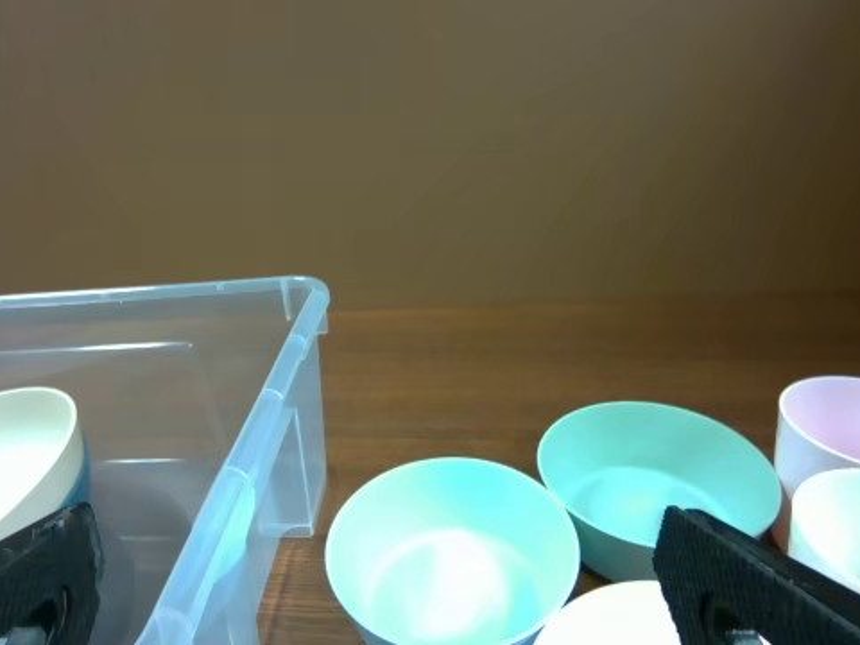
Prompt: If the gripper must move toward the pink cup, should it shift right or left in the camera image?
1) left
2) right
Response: 2) right

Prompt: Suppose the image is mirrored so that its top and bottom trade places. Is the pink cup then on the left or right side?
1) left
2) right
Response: 2) right

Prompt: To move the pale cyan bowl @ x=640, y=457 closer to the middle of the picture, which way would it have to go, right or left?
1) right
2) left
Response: 2) left

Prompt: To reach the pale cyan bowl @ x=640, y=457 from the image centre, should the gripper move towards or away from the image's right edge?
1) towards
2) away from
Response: 1) towards

